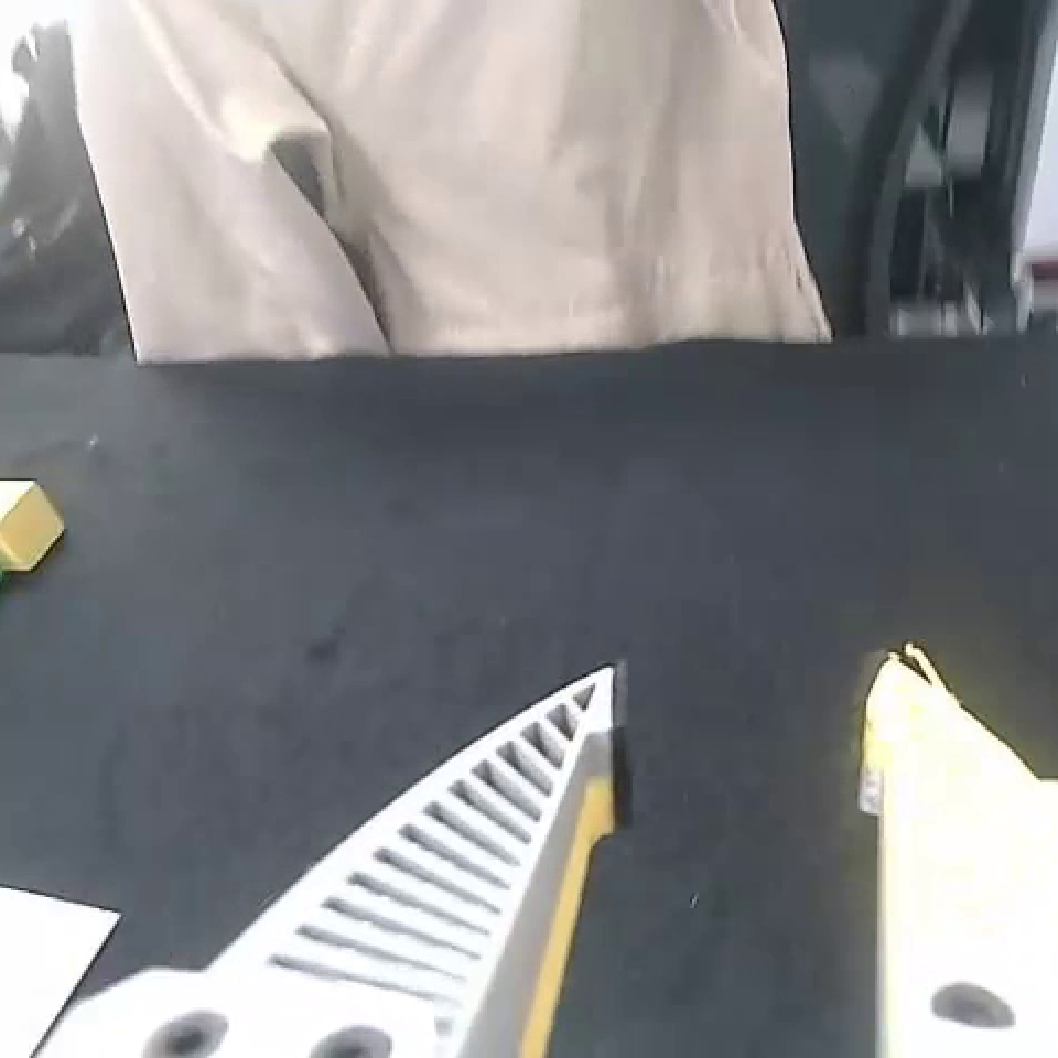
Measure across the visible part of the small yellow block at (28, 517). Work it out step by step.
Physical size: about 4.0 cm
Opposite edges: (28, 481), (28, 569)
Apparent size = 569 - 481 = 88 px
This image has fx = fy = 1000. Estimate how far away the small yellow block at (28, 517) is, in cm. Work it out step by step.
Depth = focal length * physical size / apparent size = 1000 * 4.0 / 88 = 45.5 cm
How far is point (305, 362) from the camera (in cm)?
56.8
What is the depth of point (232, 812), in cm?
34.8
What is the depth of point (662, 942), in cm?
30.0
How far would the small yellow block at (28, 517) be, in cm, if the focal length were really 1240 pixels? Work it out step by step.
Depth = focal length * physical size / apparent size = 1240 * 4.0 / 88 = 56.4 cm
